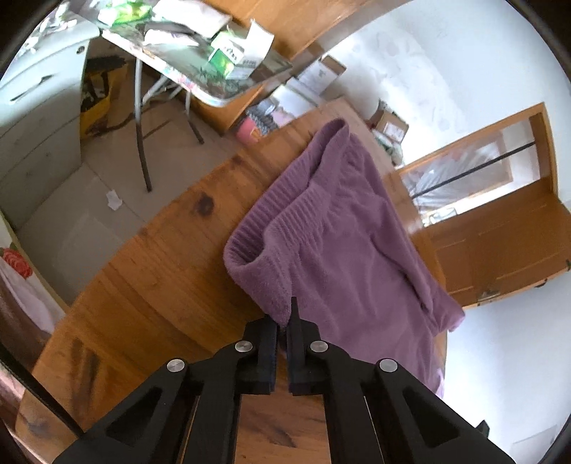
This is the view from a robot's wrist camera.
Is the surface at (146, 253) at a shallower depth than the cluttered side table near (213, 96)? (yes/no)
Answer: Yes.
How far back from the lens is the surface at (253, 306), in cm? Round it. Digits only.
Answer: 14
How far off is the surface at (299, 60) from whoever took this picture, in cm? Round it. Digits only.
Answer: 76
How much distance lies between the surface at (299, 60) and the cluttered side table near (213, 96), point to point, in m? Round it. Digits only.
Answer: 0.74
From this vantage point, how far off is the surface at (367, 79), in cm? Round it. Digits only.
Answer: 102
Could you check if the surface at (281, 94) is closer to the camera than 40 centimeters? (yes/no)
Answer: No.
